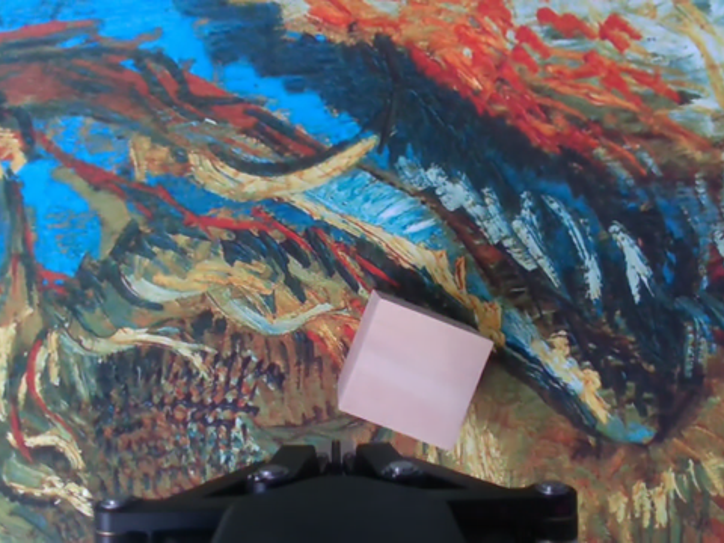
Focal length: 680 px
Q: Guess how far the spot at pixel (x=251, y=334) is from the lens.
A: 15.0 inches.
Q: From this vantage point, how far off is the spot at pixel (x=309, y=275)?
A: 14.9 inches.
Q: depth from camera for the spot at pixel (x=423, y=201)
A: 15.0 inches.
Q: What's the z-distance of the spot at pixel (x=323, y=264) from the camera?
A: 14.9 inches.
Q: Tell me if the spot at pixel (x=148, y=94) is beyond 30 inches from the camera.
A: No.
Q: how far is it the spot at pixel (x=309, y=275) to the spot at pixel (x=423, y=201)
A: 3.0 inches.
